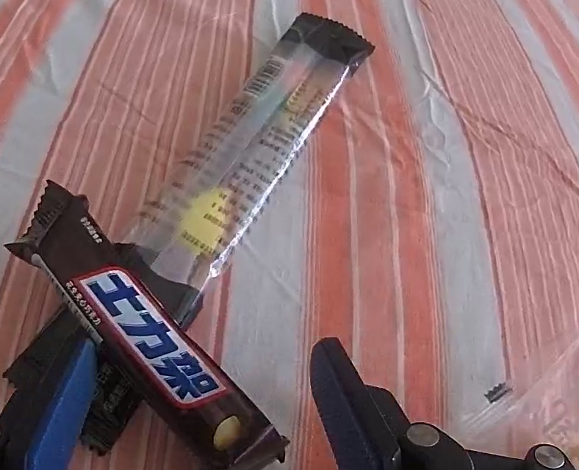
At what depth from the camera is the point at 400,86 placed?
8.68 inches

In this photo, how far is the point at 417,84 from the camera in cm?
22.4

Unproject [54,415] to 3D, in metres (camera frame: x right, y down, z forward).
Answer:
(-0.043, 0.035, 0.073)

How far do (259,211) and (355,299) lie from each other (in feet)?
0.15

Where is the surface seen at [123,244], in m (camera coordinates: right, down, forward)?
(-0.055, 0.003, 0.143)

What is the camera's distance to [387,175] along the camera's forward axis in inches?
7.45

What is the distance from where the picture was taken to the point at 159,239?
0.474 feet

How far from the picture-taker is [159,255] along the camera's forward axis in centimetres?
14.2

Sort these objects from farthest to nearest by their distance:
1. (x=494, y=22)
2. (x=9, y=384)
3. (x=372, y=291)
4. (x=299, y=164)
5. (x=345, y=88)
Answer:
(x=494, y=22), (x=345, y=88), (x=299, y=164), (x=372, y=291), (x=9, y=384)

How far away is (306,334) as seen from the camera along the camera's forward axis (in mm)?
151

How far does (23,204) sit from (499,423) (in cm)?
20.2

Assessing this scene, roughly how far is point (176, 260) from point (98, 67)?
0.395 ft

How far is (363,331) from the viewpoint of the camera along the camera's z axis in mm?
155

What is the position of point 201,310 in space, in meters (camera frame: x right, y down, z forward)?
(-0.029, 0.025, 0.149)

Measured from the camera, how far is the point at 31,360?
12.6 centimetres

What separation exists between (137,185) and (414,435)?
0.445 ft

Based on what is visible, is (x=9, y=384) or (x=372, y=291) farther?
(x=372, y=291)

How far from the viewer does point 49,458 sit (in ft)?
0.22

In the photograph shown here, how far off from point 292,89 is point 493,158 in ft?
0.35

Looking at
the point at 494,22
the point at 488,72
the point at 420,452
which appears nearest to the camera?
the point at 420,452

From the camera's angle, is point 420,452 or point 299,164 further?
point 299,164

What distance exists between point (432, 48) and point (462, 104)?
4.7 centimetres

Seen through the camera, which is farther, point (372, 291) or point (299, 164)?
point (299, 164)
